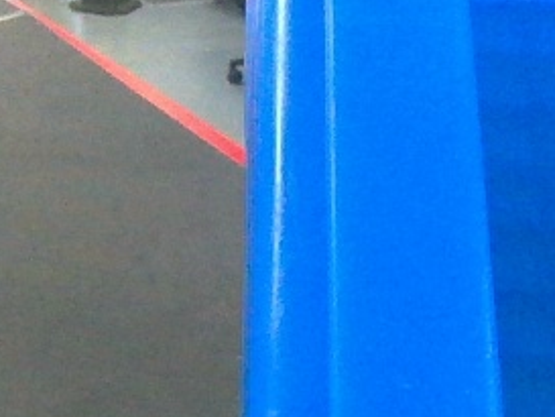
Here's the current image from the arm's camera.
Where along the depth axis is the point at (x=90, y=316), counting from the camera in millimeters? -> 616
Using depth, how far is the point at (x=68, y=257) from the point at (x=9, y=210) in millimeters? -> 111
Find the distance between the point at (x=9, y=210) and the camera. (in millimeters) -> 769
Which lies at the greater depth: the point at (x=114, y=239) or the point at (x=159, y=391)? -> point at (x=114, y=239)
